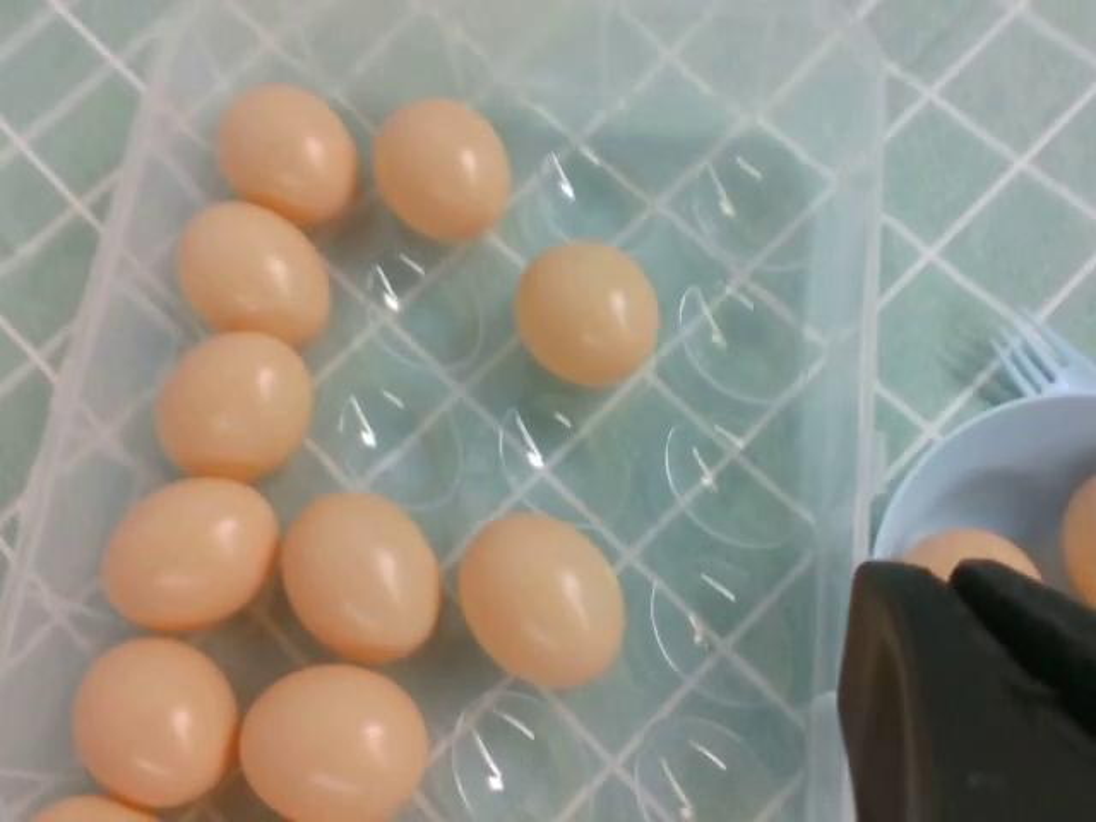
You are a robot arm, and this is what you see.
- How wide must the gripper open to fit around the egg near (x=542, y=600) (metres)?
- 0.054 meters, roughly.
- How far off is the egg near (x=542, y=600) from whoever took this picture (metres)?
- Around 0.289 meters.
